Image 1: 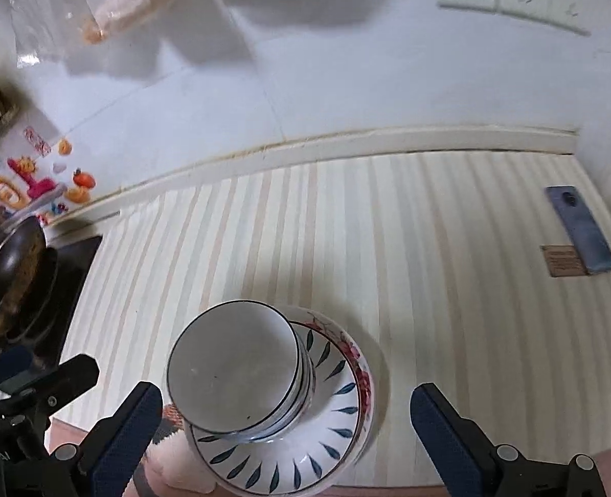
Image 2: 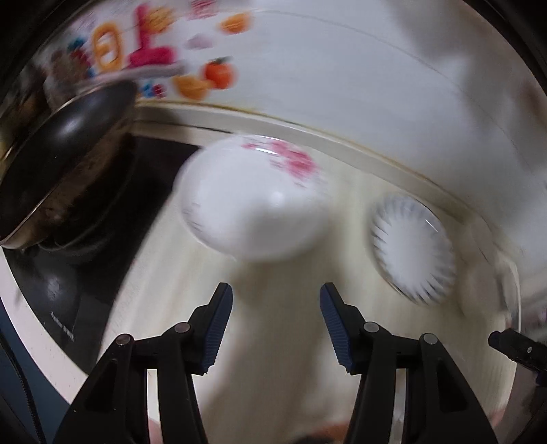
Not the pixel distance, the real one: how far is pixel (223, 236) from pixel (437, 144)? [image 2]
37.5 cm or so.
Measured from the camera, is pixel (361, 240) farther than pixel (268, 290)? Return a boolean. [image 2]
True
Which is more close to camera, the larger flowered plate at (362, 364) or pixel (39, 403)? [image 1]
Going with pixel (39, 403).
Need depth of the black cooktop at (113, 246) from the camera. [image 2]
23.2 cm, roughly.
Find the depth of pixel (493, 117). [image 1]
The camera is 42.7 cm from pixel (493, 117).
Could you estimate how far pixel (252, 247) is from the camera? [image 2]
Approximately 26.8 cm.
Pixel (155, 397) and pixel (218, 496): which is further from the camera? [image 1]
Pixel (218, 496), it's more distant.
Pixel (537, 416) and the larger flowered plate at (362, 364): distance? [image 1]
Around 21.2 cm, point to point.
